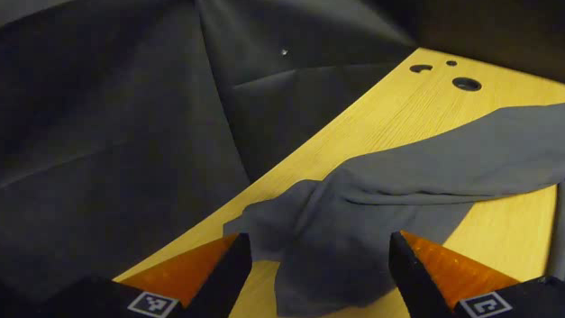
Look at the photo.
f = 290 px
In the depth comparison of the surface at (431, 306) and the surface at (143, 136), the closer one is the surface at (431, 306).
The Euclidean distance from the surface at (379, 182) to the surface at (410, 162) measures 54 millimetres.
In this image, the surface at (405, 130) is behind the surface at (410, 162) by roughly 76 millimetres.
Relative to the camera, the surface at (310, 168) sits at a depth of 329 millimetres.
The z-distance from the camera to the surface at (411, 195) is 244 millimetres.
The direct distance between the surface at (143, 136) and the surface at (310, 168) works out to 398 millimetres.
The camera depth at the surface at (379, 182) is 249 millimetres.
